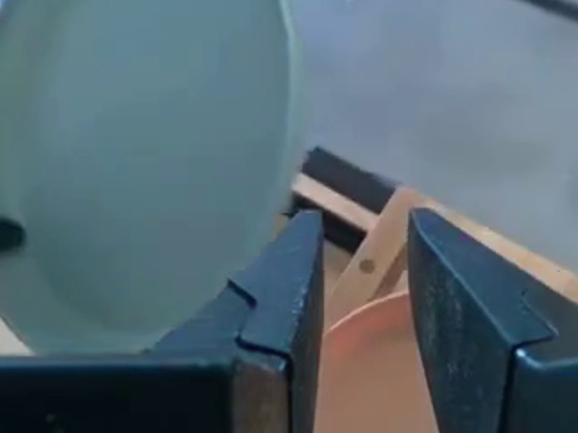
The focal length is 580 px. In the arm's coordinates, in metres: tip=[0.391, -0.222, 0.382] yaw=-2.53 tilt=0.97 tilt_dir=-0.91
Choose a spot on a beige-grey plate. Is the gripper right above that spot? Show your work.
Beige-grey plate: at (133, 149)
Where the gripper would land: (366, 423)
Error right in the picture ≈ -0.092 m
Error up in the picture ≈ 0.085 m
Picture right, in the arm's axes = (cos(yaw), sin(yaw)) = (cos(-2.53), sin(-2.53)) = (-0.819, -0.574)
Picture up, in the arm's axes = (-sin(yaw), cos(yaw)) = (0.574, -0.819)
Move = error right × picture right + error up × picture up = -0.092 × (-0.819, -0.574) + 0.085 × (0.574, -0.819) = (0.124, -0.017) m
Goal = tip + move = (0.391, -0.222) + (0.124, -0.017) = (0.515, -0.239) m
Length of the move = √(0.124² + (-0.017)²) = 0.125 m
Lined up (within 0.02 m)? 0.125 ≥ 0.02, so no
